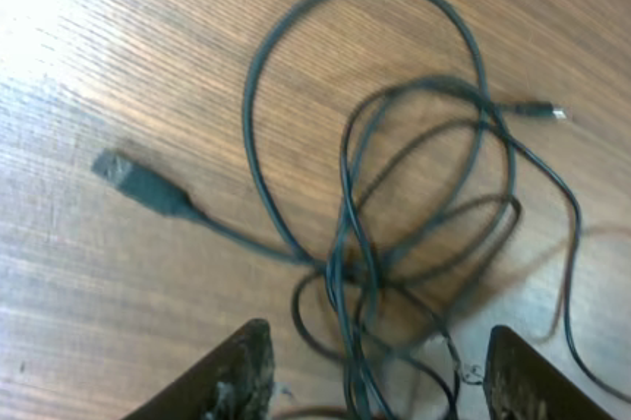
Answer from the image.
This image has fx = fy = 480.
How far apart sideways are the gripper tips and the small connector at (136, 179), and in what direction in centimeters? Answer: 10.8 to the left
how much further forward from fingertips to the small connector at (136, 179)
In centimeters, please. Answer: 11.3
